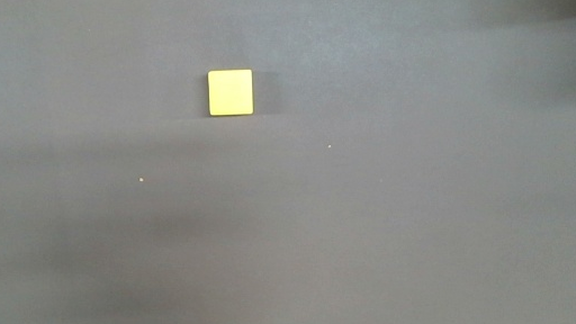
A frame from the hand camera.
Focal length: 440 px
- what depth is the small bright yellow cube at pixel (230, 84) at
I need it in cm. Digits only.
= 50.2
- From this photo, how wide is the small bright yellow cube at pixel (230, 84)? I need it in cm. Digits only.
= 5.0
